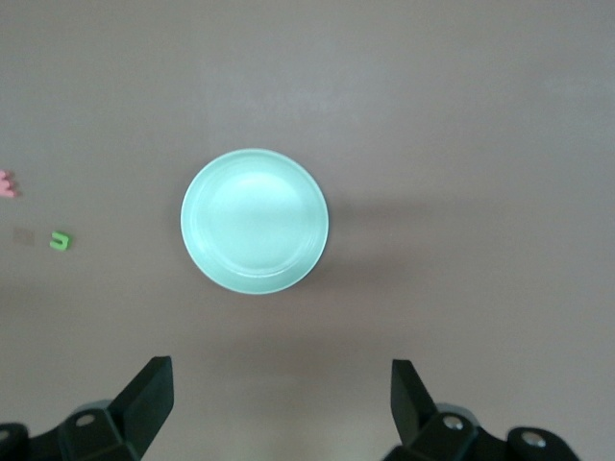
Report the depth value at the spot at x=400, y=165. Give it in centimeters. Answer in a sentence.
The spot at x=400, y=165 appears at a camera distance of 50 cm.
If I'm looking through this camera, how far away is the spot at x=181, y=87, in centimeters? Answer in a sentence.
Along the camera's viewing axis, the spot at x=181, y=87 is 49 cm out.
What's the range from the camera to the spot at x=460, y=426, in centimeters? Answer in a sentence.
Relative to the camera, the spot at x=460, y=426 sits at a depth of 10 cm.
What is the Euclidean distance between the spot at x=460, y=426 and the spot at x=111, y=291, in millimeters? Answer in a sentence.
The vector from the spot at x=460, y=426 to the spot at x=111, y=291 has a length of 557 mm.
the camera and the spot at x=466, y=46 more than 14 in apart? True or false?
True.
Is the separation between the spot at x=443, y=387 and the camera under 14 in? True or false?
False.
